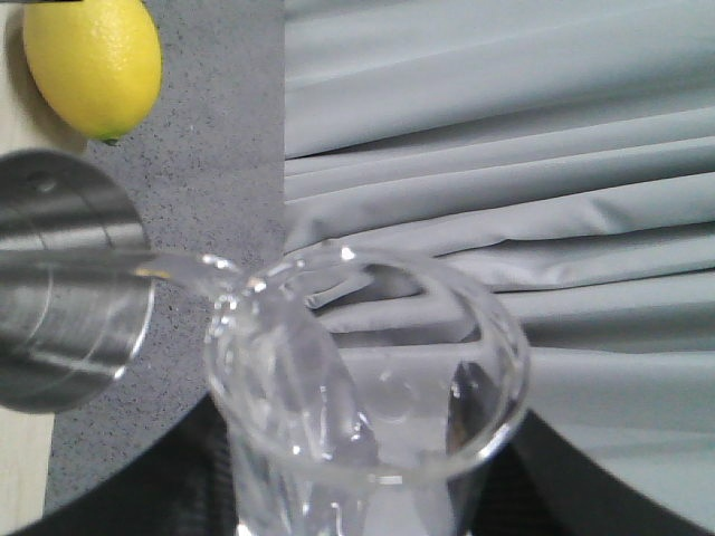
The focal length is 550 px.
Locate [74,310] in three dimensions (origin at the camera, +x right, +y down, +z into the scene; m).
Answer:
(-0.062, 0.012, 0.120)

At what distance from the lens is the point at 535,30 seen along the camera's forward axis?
605 millimetres

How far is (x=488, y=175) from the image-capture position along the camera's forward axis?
57.0 centimetres

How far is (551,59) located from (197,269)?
55.9 centimetres

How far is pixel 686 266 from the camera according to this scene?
0.51m

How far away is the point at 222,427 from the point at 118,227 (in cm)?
5.7

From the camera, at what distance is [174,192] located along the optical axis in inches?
17.38

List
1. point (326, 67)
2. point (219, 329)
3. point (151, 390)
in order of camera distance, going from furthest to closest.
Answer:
point (326, 67) > point (151, 390) > point (219, 329)

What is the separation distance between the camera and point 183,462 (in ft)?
0.26

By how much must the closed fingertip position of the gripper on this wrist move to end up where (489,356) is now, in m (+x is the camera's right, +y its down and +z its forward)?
(0.042, 0.002, 0.064)

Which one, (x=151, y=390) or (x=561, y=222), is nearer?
(x=151, y=390)

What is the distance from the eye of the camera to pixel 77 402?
0.343ft

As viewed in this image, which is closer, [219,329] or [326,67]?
[219,329]

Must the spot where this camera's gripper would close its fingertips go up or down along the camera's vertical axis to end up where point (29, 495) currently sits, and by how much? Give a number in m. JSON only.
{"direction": "down", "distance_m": 0.086}

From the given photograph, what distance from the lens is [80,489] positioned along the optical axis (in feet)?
1.07

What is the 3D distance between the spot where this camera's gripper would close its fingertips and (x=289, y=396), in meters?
0.03

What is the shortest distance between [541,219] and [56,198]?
497 millimetres

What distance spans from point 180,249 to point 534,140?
368 millimetres

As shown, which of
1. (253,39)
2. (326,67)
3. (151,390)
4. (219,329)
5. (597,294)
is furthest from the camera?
(326,67)

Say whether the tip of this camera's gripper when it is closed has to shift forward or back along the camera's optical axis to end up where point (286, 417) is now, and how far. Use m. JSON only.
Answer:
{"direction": "back", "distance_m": 0.028}

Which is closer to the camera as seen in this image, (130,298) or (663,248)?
(130,298)

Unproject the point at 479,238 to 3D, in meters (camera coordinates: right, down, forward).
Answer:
(0.120, -0.018, 0.556)

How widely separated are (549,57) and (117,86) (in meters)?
0.47

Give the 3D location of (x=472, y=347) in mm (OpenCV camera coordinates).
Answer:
(25, 21, 124)

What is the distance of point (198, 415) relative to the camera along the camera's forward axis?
9.1cm

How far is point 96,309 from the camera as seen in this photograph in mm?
120
